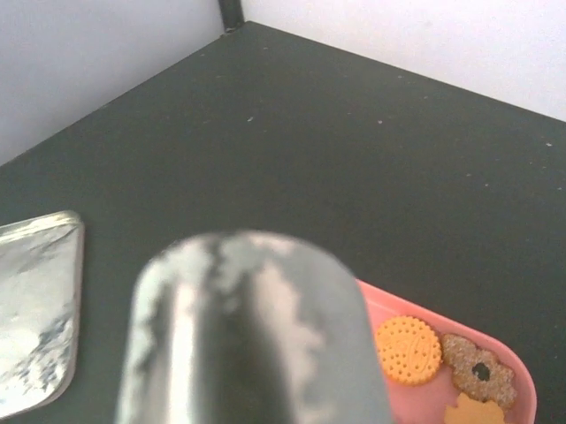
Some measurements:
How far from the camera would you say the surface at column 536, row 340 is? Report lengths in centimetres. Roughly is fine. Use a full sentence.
The surface at column 536, row 340 appears at a camera distance of 26 cm.
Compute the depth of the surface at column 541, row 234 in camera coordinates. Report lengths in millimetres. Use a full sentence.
The surface at column 541, row 234 appears at a camera distance of 316 mm.
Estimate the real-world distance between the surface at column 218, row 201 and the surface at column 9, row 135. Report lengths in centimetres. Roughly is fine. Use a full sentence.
The straight-line distance between the surface at column 218, row 201 and the surface at column 9, row 135 is 34 cm.
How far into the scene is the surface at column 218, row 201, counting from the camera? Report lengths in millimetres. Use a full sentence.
From the lens, the surface at column 218, row 201 is about 383 mm away.
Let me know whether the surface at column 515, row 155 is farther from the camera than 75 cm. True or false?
False.
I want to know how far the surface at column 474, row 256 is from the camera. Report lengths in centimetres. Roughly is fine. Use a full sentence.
From where the picture was taken, the surface at column 474, row 256 is about 31 cm away.
